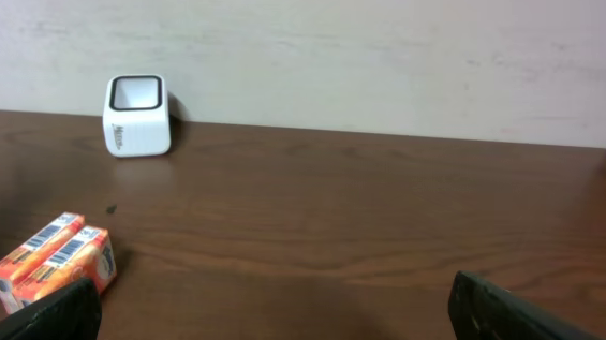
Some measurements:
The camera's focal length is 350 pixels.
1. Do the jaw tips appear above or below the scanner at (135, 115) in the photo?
The jaw tips appear below the scanner at (135, 115) in the photo.
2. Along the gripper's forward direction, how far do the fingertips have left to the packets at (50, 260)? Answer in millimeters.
133 mm or so.
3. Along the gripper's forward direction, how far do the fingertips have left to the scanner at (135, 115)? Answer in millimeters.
396 mm or so.
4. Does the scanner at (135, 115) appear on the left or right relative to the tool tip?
Going by the photo, left.
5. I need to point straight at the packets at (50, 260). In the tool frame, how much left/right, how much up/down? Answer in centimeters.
Move 16.1 cm left and 8.9 cm down.
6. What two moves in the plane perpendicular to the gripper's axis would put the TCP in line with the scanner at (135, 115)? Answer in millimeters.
Move the gripper 184 mm left and 47 mm down.
